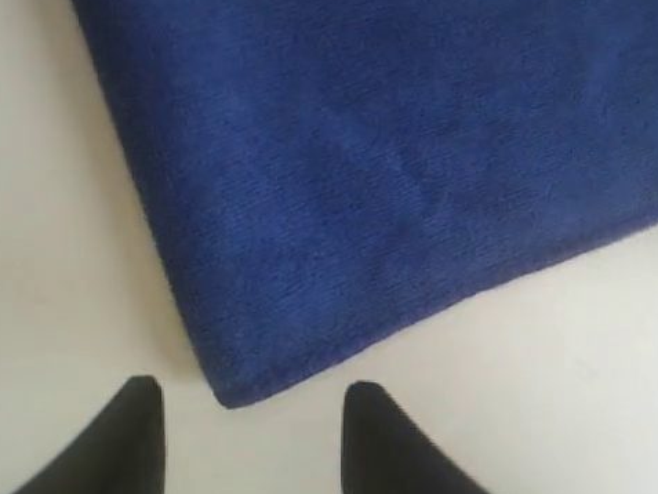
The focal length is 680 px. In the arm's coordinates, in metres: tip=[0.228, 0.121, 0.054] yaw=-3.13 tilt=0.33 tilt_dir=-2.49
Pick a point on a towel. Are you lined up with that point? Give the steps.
Towel: pixel (393, 155)
Spot straight below the gripper: (207, 366)
Error right in the image: about 0.048 m
Error up in the image: about 0.048 m
Image right, in the arm's axes = (cos(yaw), sin(yaw)) = (cos(-3.13), sin(-3.13)) = (-1.000, -0.012)
Image up, in the arm's axes = (-sin(yaw), cos(yaw)) = (0.012, -1.000)
Move = error right * image right + error up * image up = 0.048 * (-1.000, -0.012) + 0.048 * (0.012, -1.000) = (-0.047, -0.049) m
Goal = tip + move = (0.228, 0.121) + (-0.047, -0.049) = (0.181, 0.072) m
Distance to move = sqrt((-0.047)^2 + (-0.049)^2) = 0.068 m
Lined up (within 0.02 m)? 0.068 >= 0.02, so no
